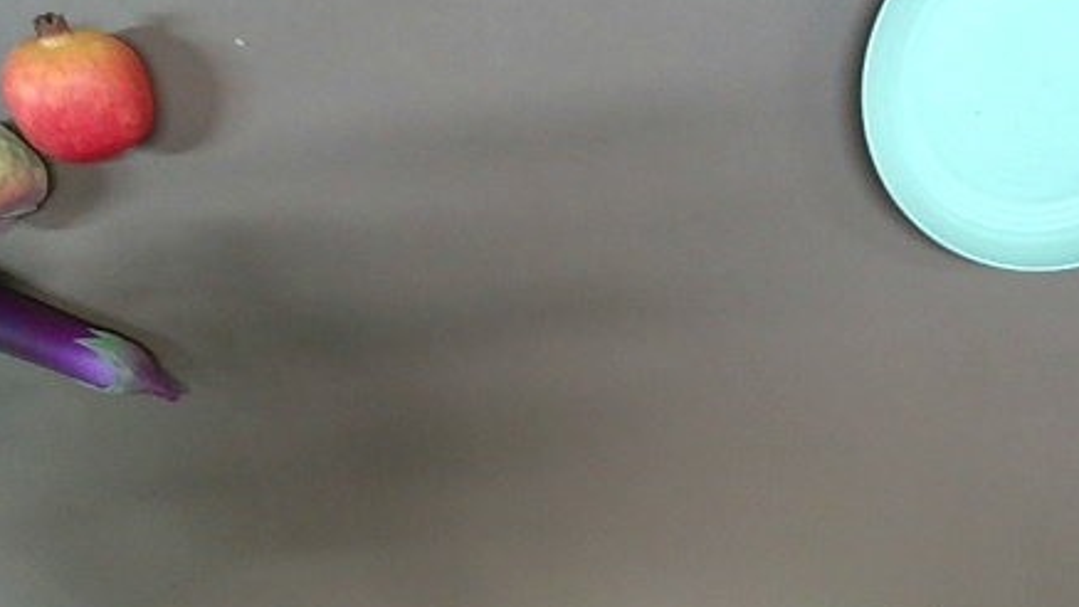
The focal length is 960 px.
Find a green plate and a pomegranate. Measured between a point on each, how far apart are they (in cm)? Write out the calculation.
Green plate: at (1065, 53), depth ≈ 56.1 cm
Pomegranate: at (77, 90), depth ≈ 54.3 cm
Offset across the image ≈ 57.3 cm
Depth offset = 56.1 - 54.3 = 1.8 cm
Distance = sqrt(offset across the image^2 + depth offset^2) = sqrt(57.3^2 + 1.8^2) = 57.3 cm
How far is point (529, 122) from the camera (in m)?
0.596
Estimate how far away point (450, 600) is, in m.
0.719
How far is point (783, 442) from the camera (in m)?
0.659
